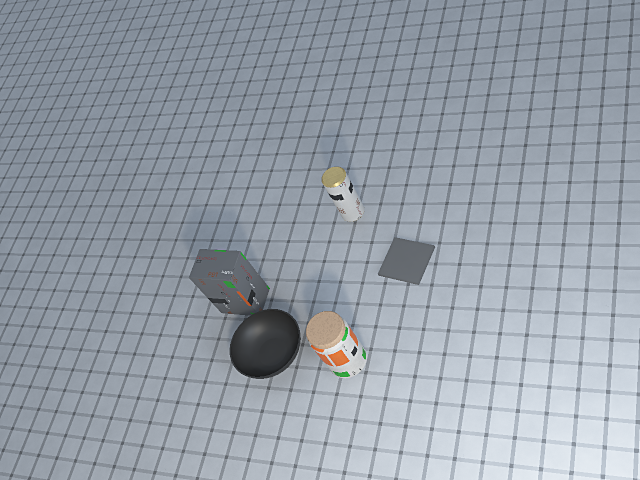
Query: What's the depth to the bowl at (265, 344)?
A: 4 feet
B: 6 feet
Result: B
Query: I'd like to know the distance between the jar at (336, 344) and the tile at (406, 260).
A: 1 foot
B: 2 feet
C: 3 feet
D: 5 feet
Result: A
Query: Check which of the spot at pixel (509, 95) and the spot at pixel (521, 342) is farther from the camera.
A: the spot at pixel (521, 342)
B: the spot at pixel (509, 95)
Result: B
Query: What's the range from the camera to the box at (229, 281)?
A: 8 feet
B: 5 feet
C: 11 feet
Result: B
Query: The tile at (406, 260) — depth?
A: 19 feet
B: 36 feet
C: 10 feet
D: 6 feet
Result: D
